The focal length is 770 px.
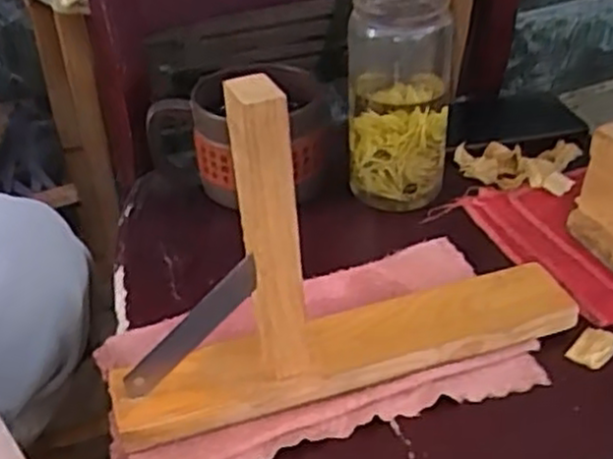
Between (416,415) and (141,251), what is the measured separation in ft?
0.796

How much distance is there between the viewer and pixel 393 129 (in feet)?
1.769

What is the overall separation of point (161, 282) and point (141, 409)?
5.13 inches

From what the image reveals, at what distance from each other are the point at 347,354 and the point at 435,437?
64 millimetres

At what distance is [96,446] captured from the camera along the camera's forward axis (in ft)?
2.019

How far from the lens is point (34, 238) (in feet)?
1.763

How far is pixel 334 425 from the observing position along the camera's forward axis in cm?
40.2

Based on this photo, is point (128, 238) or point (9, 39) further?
point (9, 39)

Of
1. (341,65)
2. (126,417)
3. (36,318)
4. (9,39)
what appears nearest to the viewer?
(126,417)

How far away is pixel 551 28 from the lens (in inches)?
62.00

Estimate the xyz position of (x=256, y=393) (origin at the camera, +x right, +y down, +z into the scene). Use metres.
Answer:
(-0.026, 0.085, 0.397)

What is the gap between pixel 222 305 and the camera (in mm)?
388

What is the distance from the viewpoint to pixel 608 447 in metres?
0.389

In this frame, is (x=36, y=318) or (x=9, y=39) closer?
(x=36, y=318)

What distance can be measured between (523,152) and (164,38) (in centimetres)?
54.8

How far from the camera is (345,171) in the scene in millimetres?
592

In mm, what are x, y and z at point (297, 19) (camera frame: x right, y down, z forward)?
(-12, -288, 1060)

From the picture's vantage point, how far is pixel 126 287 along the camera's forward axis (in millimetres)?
508

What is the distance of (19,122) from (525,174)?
69.8cm

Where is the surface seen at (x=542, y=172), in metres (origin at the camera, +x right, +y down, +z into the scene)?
(0.179, -0.043, 0.582)

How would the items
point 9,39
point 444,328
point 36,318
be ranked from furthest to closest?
point 9,39 → point 36,318 → point 444,328

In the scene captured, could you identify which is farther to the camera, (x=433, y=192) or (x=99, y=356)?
(x=433, y=192)

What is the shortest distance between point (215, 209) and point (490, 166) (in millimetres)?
217
